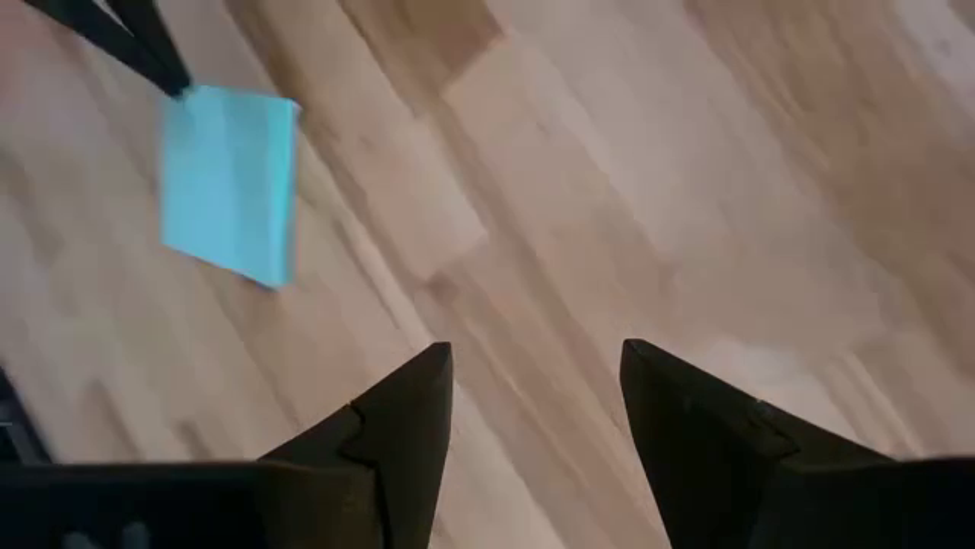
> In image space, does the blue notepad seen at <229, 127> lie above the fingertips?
Yes.
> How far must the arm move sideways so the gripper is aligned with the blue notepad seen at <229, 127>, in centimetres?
It comes to 12.8 centimetres left.
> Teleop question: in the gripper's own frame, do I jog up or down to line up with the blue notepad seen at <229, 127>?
Go up.
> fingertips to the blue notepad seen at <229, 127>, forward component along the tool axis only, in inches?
Roughly 5.0 inches.
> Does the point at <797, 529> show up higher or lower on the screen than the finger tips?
In the picture, the point at <797, 529> appears lower than the finger tips.
